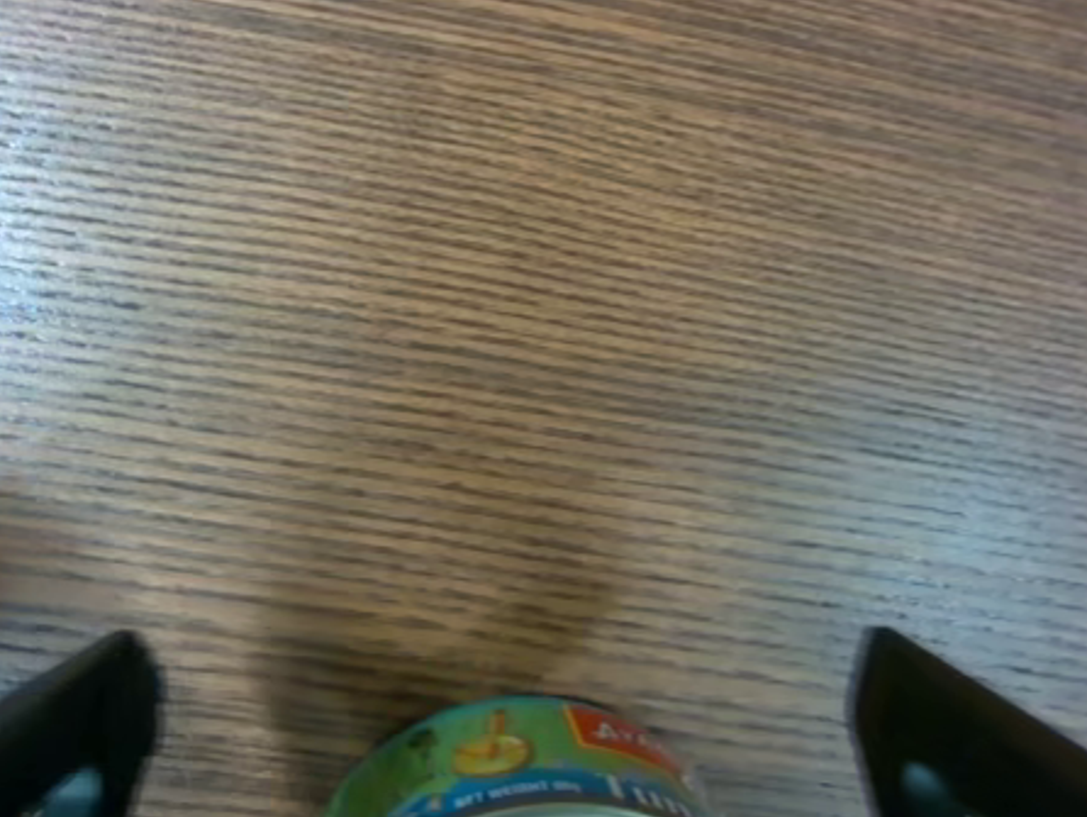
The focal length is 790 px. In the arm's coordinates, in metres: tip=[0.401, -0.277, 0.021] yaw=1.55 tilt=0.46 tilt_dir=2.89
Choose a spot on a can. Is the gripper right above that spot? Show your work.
Can: at (522, 762)
Going straight down, the gripper lands at: (477, 604)
Gap right in the picture: about 0.004 m
Gap up in the picture: about -0.015 m
Picture right, in the arm's axes = (cos(yaw), sin(yaw)) = (cos(1.55), sin(1.55)) = (0.021, 1.000)
Picture up, in the arm's axes = (-sin(yaw), cos(yaw)) = (-1.000, 0.021)
Move = gap right * picture right + gap up * picture up = 0.004 * (0.021, 1.000) + (-0.015) * (-1.000, 0.021) = (0.015, 0.004) m
New position = tip + move = (0.401, -0.277) + (0.015, 0.004) = (0.416, -0.273) m
Length of the move = sqrt(0.015^2 + 0.004^2) = 0.016 m
Lined up (within 0.02 m)? 0.016 < 0.02, so yes
